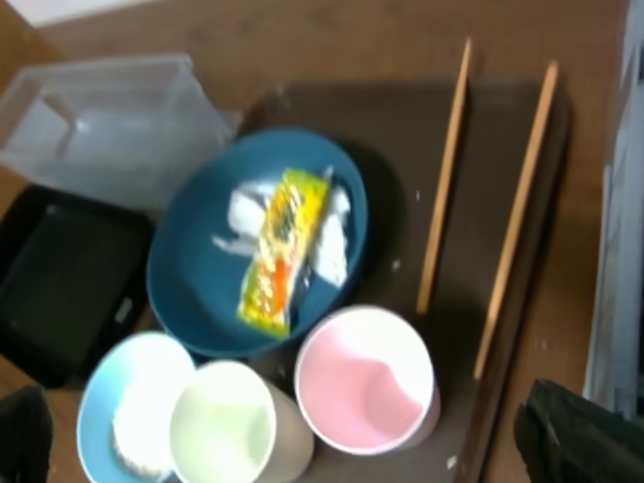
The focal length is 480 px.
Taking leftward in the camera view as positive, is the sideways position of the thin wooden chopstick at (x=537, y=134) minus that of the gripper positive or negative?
Negative
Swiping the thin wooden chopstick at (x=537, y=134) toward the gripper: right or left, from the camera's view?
Left
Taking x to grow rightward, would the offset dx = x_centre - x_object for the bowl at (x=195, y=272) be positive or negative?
Positive
